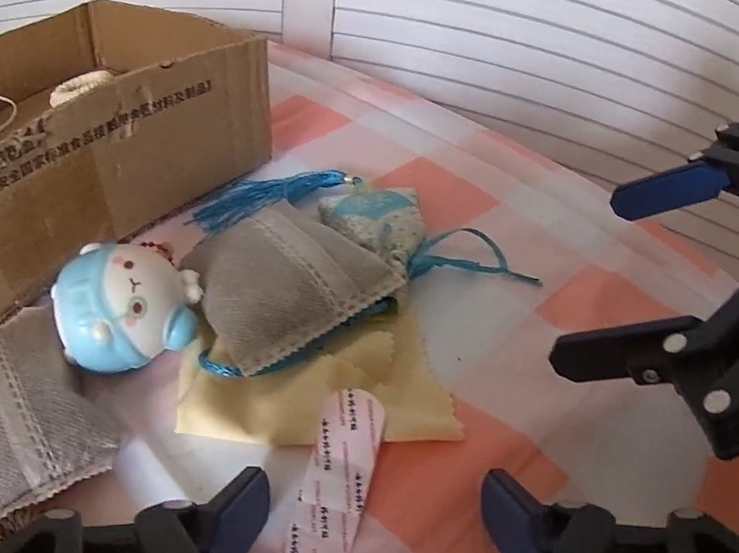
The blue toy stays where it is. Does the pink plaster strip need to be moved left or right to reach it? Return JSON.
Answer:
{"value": "left"}
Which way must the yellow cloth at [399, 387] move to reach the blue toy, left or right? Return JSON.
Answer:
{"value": "left"}
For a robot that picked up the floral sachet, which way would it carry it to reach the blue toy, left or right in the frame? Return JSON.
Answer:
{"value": "left"}
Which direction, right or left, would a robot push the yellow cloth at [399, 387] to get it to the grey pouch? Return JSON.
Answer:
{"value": "left"}
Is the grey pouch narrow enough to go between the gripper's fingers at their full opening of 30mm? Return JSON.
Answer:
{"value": false}
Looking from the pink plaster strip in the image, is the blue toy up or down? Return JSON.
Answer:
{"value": "up"}
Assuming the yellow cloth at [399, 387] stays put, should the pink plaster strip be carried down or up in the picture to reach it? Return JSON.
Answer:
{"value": "up"}
